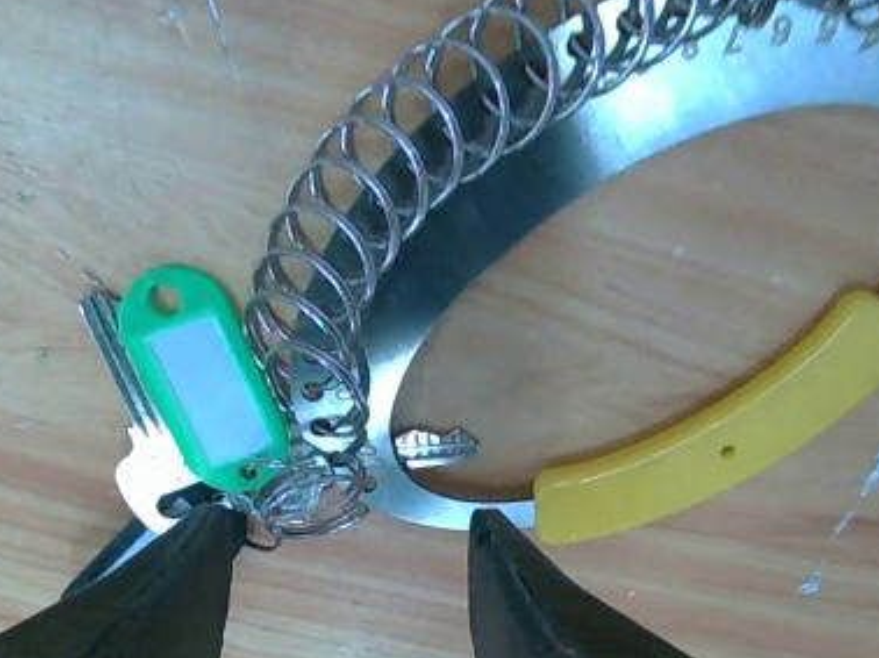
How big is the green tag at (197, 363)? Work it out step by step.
Actual size ≈ 4.9 cm
Opposite edges: (153, 271), (257, 487)
Size in the image = √((257 - 153)² + (487 - 271)²) = 240 px
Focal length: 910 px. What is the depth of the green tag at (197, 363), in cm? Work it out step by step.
Distance from the camera = focal length × actual size / size in the image = 910 × 4.9 / 240 = 18.6 cm
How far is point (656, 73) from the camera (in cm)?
14.5
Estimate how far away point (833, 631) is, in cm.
20.7
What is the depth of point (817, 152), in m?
0.153
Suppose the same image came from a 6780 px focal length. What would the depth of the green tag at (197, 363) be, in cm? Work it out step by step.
Distance from the camera = focal length × actual size / size in the image = 6780 × 4.9 / 240 = 138.4 cm
